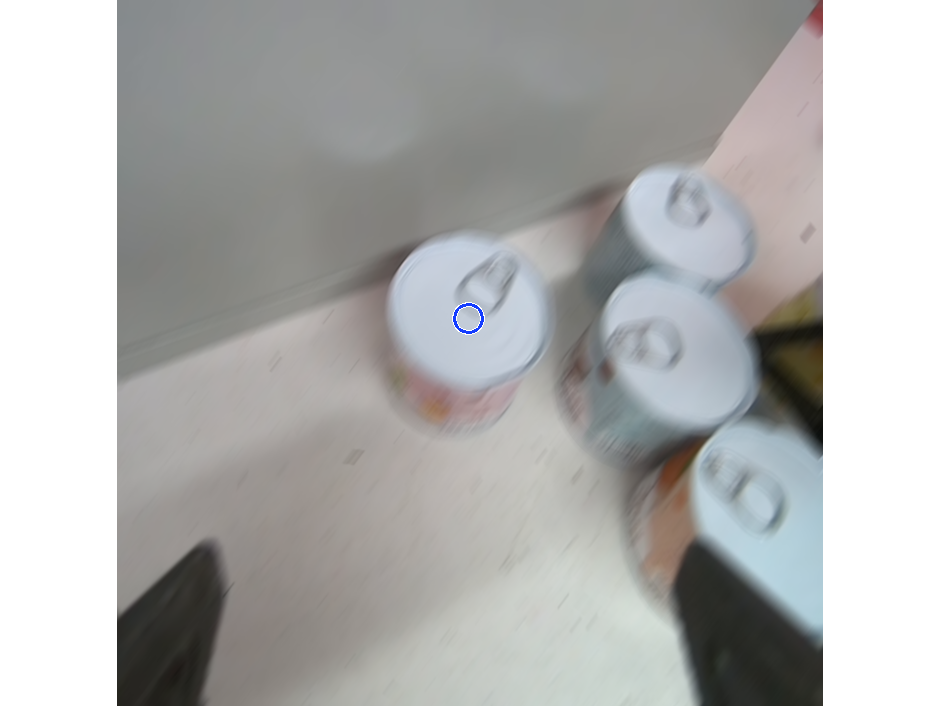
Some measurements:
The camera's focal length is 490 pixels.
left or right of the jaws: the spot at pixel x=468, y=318 right
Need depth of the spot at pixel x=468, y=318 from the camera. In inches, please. 8.7
